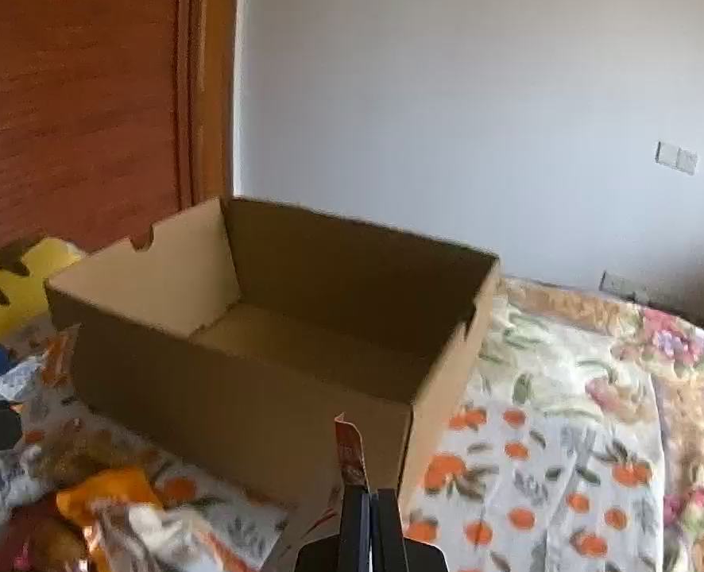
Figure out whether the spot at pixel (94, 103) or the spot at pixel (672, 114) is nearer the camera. the spot at pixel (94, 103)
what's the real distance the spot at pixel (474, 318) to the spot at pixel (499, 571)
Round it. ~17 centimetres
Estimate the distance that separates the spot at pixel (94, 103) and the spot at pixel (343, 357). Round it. ~88 centimetres
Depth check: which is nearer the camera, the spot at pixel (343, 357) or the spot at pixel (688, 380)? the spot at pixel (343, 357)
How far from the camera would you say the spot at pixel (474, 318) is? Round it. ~33 centimetres
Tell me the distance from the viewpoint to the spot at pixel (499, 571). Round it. ~27 centimetres
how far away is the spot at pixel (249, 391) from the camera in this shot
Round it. ~26 centimetres
